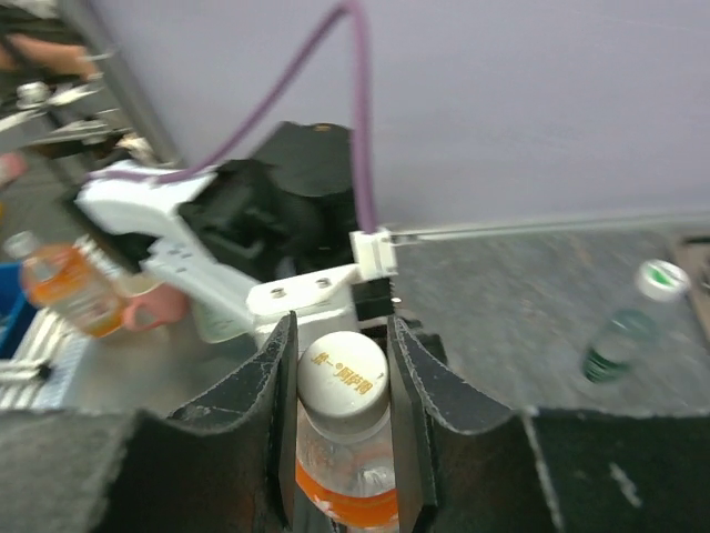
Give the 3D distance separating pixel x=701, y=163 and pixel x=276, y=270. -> 704 mm
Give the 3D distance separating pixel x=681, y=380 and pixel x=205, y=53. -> 732 mm
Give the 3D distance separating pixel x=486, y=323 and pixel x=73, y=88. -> 669 mm
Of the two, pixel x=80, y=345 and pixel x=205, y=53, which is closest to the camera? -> Pixel x=205, y=53
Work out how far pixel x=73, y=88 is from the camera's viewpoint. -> 599 mm
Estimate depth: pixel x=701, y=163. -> 658 mm
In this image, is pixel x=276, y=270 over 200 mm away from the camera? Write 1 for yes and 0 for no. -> 1
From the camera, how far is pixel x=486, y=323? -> 622 mm
